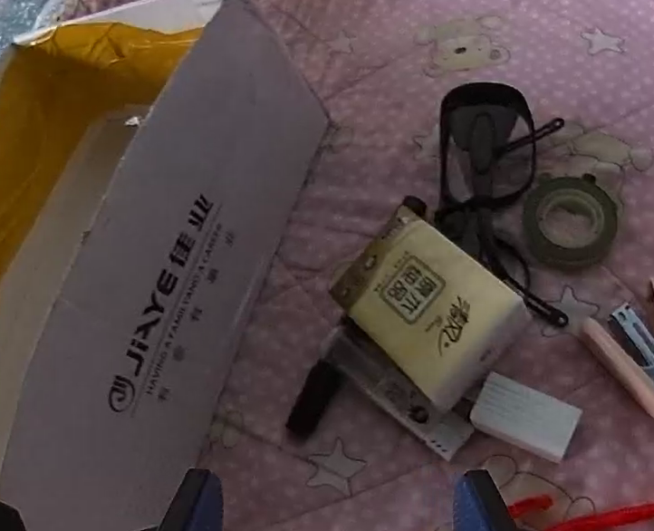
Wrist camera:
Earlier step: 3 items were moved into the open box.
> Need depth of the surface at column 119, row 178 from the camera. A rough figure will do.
0.21 m
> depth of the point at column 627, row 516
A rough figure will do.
0.18 m
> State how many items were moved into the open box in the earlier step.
3 items
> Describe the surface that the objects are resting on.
They are resting on pink quilted fabric that looks like bedding.
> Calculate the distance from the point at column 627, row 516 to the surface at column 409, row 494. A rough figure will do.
0.10 m
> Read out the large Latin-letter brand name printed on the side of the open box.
The brand name printed on the box is JIAYE.
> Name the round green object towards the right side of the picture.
It is a roll of green tape.
